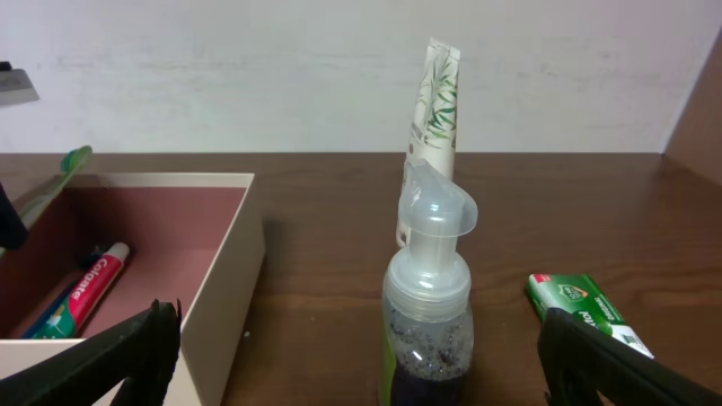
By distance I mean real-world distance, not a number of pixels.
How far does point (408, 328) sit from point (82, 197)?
34.4 cm

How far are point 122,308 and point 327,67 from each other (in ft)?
1.333

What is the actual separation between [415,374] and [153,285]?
0.278 metres

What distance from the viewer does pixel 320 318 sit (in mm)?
314

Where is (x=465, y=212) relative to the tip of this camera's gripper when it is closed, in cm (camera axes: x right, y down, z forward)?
(4.6, -3.0, 6.3)

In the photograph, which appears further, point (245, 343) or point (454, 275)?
point (245, 343)

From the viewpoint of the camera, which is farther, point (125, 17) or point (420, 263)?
point (125, 17)

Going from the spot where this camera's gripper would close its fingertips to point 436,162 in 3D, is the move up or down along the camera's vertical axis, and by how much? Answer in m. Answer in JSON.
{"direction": "up", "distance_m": 0.065}

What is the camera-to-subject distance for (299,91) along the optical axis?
1.853 ft

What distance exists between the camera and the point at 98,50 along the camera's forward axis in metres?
0.527

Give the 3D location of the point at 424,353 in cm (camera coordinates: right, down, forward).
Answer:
(3.0, 6.9, 16.5)

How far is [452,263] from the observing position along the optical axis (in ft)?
0.544

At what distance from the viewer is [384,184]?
52.2 centimetres

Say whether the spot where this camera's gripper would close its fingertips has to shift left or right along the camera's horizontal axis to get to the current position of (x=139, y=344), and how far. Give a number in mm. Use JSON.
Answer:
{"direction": "left", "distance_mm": 47}

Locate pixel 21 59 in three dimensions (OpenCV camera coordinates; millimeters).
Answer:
(-492, -208, 532)

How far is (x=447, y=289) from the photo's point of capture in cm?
16.2

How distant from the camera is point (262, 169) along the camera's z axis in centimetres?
56.3

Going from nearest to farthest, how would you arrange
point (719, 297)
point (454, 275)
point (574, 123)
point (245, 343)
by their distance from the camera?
point (454, 275)
point (245, 343)
point (719, 297)
point (574, 123)

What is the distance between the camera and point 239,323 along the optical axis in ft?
0.947

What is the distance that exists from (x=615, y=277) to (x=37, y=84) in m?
0.806

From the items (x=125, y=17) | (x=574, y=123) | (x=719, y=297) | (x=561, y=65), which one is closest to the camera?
(x=719, y=297)

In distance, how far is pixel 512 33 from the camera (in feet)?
1.732

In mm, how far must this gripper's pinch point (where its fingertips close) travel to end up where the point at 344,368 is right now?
201

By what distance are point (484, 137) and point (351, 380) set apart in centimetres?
47.2

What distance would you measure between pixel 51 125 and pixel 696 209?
95.0 cm

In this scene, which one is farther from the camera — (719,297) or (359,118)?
(359,118)

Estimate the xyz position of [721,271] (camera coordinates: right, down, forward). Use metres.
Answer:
(0.369, 0.071, 0.369)
